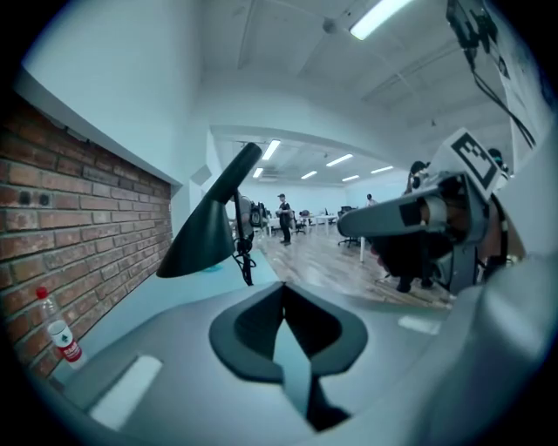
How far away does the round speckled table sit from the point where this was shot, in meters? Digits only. no round speckled table in this image
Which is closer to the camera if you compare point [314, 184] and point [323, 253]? point [323, 253]
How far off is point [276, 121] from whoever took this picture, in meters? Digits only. 1.41
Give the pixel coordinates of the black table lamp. [208, 237]
